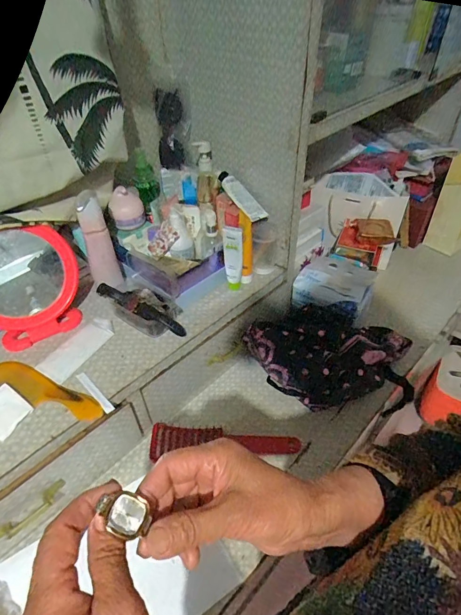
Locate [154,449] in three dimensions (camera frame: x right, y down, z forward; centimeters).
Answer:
(-12.8, 23.9, 62.7)

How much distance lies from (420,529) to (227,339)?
477 millimetres

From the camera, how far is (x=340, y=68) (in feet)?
2.233

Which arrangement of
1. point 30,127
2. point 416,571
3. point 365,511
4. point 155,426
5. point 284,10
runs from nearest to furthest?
point 416,571, point 365,511, point 284,10, point 30,127, point 155,426

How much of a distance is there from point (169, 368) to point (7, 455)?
0.809ft

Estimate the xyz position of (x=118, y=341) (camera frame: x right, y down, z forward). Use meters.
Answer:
(-0.186, 0.057, 0.623)

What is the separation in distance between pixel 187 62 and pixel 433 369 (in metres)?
1.226

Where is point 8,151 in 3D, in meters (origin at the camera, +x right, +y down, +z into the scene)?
(-0.331, -0.231, 0.556)

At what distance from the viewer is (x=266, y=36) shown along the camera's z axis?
0.498 m

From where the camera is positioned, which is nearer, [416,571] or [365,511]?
[416,571]

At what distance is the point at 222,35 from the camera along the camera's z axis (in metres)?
0.556

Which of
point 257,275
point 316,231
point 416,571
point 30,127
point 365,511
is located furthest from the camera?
point 316,231

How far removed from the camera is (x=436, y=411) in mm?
1258

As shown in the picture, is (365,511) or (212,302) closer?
(365,511)

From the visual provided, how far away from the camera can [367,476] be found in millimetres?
297

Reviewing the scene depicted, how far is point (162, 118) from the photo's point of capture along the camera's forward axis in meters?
0.696

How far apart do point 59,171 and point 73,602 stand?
1.879 ft

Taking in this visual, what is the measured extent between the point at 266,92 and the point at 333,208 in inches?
15.37

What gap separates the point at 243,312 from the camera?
703mm

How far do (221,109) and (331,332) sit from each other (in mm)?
441

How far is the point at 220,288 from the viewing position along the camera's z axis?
70.6 cm

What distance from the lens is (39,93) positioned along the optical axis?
54.4 cm

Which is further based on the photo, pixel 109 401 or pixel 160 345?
pixel 160 345
